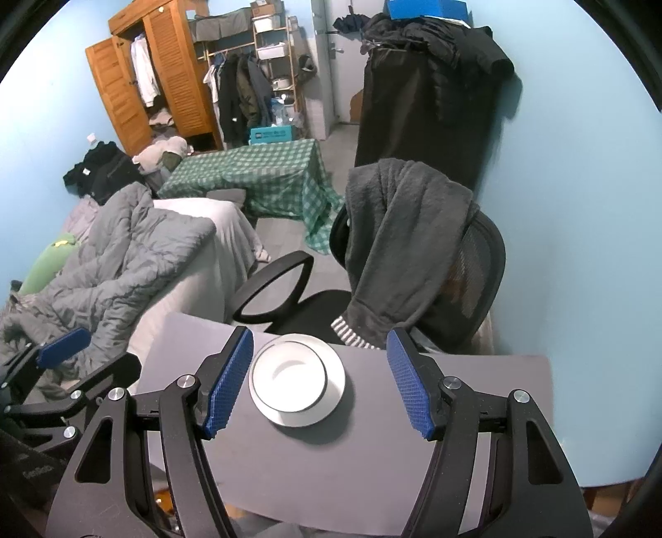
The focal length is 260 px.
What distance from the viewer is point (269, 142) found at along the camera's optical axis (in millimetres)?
1809

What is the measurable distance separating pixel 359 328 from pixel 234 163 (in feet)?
4.727

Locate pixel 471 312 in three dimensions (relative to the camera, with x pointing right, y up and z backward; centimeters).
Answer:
(30.7, -9.3, -45.2)

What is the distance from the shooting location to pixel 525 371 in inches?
15.40

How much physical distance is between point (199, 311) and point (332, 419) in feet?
2.703

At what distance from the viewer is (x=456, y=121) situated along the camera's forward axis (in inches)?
27.36

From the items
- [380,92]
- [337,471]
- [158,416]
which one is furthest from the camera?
[380,92]

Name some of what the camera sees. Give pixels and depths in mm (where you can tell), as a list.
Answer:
- blue wall (579, 207)
- dark grey garment (397, 231): 532 mm

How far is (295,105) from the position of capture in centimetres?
181.2

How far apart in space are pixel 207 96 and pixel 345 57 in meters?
1.428

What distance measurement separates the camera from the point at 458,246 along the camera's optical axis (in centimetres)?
44.8

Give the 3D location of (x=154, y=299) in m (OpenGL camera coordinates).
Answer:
(-0.669, -0.131, -0.871)

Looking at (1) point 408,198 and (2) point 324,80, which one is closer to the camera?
(1) point 408,198

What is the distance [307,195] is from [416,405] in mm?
1491

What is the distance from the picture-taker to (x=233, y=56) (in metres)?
1.461

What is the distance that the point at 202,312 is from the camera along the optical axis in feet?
3.394

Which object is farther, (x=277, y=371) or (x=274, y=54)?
(x=274, y=54)

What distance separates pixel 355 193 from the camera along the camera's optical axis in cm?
54.1
